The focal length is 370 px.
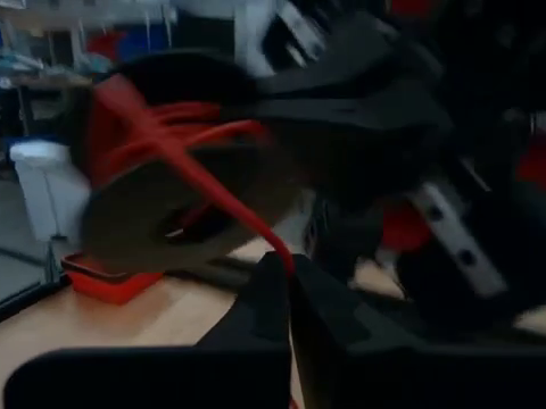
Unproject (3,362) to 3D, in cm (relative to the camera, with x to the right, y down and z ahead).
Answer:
(-29.3, 17.3, 38.3)

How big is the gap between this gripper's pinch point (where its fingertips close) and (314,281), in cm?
2.4

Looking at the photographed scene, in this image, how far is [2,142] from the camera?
336.8 cm

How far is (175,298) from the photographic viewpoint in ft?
1.689

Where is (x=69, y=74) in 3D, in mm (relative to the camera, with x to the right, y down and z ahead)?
(-1774, -1138, 3130)

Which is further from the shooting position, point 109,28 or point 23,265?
point 109,28

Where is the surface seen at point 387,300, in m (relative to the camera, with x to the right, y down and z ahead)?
(0.151, 0.128, 0.492)

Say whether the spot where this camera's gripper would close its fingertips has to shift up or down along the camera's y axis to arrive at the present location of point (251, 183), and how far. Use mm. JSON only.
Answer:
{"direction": "up", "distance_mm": 26}

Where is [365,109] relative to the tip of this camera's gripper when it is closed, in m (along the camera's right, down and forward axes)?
(0.028, -0.055, 0.026)

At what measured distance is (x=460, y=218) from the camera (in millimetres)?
143

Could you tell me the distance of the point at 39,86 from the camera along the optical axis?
122.70 inches

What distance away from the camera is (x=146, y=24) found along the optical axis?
15.038ft

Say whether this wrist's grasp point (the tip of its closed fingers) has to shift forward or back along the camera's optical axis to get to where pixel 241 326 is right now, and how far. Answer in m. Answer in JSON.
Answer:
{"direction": "back", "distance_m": 0.046}

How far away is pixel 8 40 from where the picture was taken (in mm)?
3926

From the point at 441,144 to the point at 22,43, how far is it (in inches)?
201.22

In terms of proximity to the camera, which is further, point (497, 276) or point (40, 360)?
point (497, 276)

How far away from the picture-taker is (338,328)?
0.212ft

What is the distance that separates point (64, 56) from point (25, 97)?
126.8cm

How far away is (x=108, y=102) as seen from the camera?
90 mm

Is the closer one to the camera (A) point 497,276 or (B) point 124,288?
(A) point 497,276

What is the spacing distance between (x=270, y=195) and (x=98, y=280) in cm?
43.6

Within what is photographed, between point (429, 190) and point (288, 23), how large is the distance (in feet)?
0.383

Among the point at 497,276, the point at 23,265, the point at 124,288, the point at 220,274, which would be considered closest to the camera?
the point at 497,276

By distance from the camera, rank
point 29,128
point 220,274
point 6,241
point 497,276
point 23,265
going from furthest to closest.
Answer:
1. point 29,128
2. point 6,241
3. point 23,265
4. point 220,274
5. point 497,276

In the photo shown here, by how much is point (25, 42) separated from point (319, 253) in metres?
4.903

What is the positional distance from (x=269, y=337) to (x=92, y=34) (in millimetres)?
5436

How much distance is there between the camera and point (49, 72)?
10.329ft
